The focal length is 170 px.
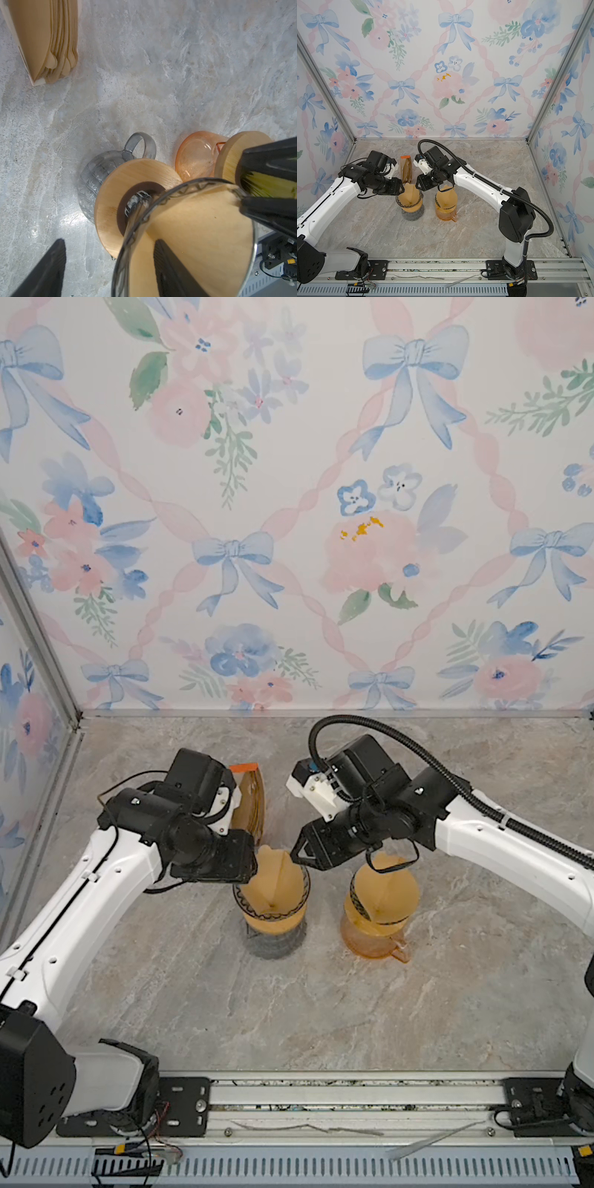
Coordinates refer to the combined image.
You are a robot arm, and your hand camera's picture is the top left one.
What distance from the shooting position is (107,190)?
0.483 ft

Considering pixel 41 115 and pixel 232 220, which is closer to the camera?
pixel 232 220

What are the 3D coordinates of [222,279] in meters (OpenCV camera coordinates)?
(0.053, 0.092, 0.138)

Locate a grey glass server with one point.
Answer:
[96, 177]

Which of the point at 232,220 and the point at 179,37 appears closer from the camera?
the point at 232,220

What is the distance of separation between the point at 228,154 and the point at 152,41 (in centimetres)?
19.4

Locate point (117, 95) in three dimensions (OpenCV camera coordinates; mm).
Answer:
(-50, -76, 254)

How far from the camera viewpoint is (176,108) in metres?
0.308

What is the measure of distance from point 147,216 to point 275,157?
8.7 cm

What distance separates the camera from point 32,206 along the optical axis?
0.205m

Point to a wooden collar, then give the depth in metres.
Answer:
(109, 192), 0.148 metres

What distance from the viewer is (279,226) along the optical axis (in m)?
0.107

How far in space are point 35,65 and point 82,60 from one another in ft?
0.220

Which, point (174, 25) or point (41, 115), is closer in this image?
point (41, 115)

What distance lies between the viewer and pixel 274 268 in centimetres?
48.1

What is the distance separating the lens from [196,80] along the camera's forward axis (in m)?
0.323

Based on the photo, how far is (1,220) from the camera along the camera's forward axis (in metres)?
0.187

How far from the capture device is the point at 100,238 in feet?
0.480

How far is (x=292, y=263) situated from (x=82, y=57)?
0.656 m
